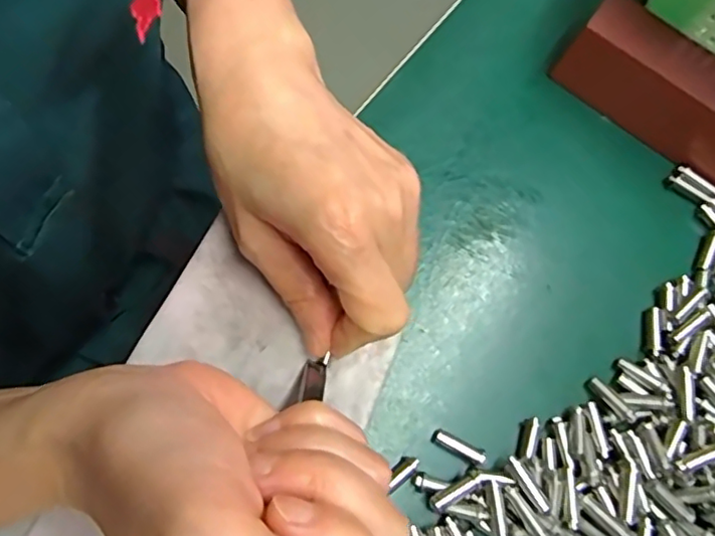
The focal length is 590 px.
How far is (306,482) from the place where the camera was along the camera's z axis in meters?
0.146

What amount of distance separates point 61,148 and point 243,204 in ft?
0.197

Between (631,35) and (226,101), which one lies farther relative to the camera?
(631,35)

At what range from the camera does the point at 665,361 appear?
0.816ft

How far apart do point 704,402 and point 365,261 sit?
0.505 feet

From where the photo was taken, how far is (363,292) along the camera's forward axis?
190 millimetres

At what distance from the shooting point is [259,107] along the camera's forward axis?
19.9cm

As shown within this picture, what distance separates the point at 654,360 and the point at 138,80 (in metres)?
0.227

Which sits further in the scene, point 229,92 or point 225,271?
point 225,271

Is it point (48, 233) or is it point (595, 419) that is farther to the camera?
point (595, 419)

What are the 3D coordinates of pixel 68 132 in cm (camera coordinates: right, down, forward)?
(-8.5, -4.0, 17.1)

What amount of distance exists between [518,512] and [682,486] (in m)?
0.065

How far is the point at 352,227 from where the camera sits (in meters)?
0.184

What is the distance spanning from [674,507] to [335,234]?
161mm

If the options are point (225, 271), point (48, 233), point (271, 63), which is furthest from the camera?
point (225, 271)

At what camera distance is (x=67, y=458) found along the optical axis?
148 millimetres

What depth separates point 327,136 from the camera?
0.199 meters

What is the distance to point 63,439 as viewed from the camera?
0.148 meters

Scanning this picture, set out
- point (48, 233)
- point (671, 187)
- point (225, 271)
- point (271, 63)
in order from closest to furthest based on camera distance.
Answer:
point (48, 233)
point (271, 63)
point (225, 271)
point (671, 187)

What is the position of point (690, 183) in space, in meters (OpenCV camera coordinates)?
(0.154, -0.039, 0.281)

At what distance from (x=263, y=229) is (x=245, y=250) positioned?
1.2cm

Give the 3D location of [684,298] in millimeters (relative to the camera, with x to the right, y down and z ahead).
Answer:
(140, 13, 261)

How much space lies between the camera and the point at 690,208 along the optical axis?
281 mm
